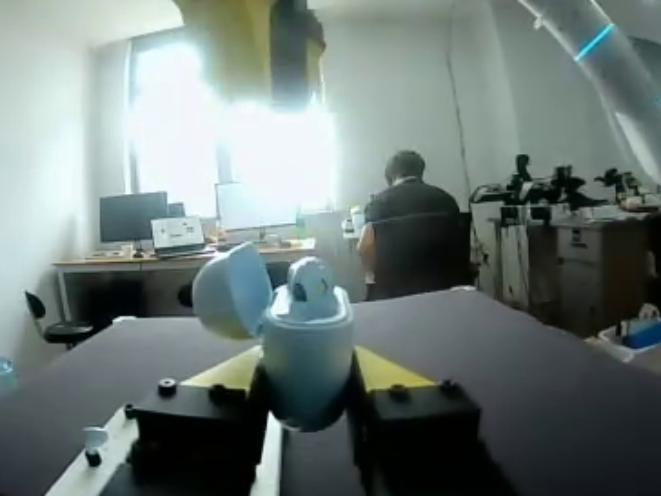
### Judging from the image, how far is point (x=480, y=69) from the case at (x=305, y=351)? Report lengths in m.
3.13 m

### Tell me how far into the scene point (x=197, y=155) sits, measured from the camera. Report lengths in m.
2.74 m

